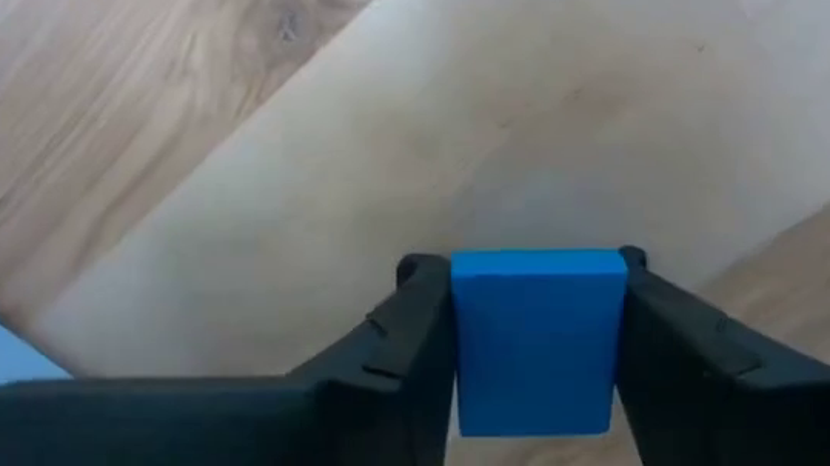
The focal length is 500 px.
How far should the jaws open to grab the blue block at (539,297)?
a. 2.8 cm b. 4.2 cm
a. 2.8 cm
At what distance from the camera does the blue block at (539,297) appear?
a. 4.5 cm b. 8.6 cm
b. 8.6 cm
